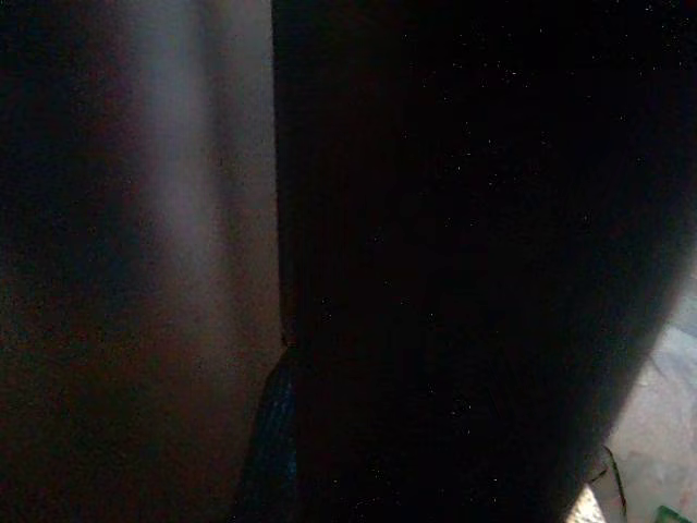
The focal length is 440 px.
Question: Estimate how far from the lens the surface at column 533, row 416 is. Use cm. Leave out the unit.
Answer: 6.6

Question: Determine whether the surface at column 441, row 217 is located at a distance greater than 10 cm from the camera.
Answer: No.

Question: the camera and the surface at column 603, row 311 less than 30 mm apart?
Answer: No.

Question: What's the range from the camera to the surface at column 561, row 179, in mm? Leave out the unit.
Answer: 57

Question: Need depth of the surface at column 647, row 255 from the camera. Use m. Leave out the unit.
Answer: 0.061

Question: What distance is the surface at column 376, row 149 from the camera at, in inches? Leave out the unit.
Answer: 2.5

